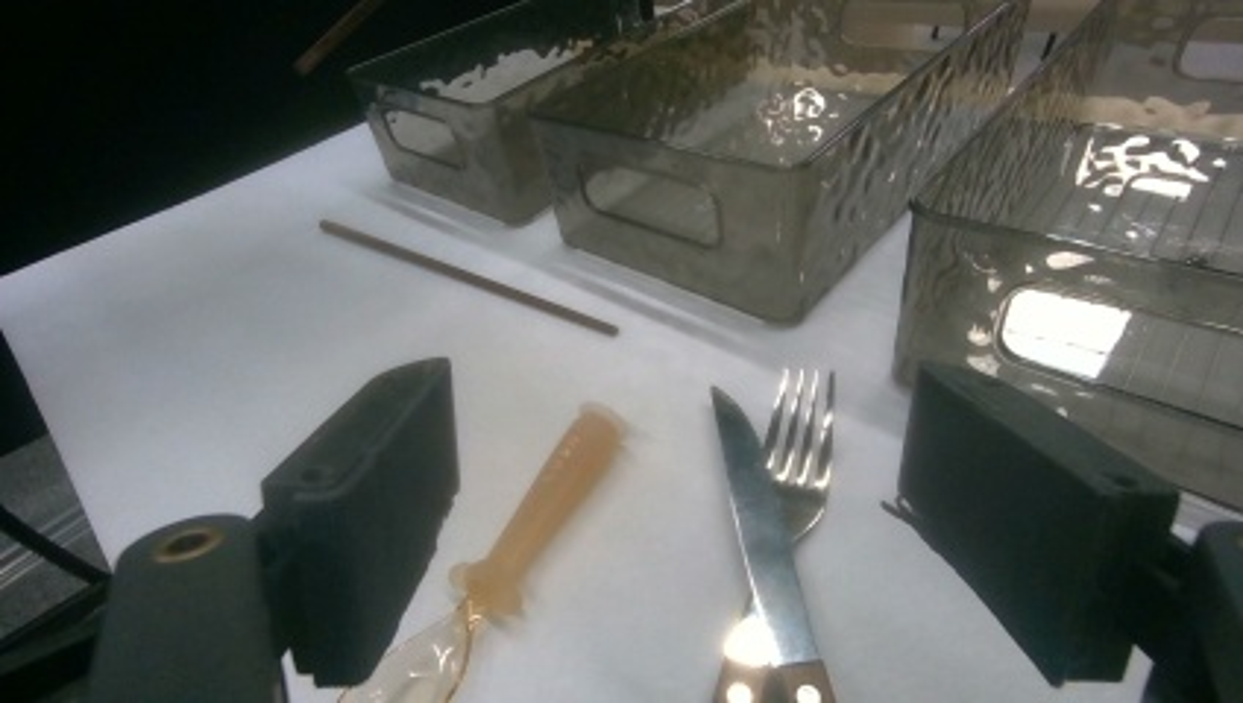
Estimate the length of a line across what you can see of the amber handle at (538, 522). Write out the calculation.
Physical size ~ 8.3 cm
Endpoints: (473, 605), (621, 419)
Apparent size = sqrt((621 - 473)**2 + (605 - 419)**2) = 238 px
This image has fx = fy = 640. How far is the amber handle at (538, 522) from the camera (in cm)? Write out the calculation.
Depth = focal length * physical size / apparent size = 640 * 8.3 / 238 = 22.3 cm
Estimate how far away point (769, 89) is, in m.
0.467
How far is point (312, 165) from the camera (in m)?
0.512
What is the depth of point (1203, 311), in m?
0.162
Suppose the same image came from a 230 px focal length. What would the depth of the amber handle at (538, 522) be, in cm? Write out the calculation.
Depth = focal length * physical size / apparent size = 230 * 8.3 / 238 = 8.0 cm
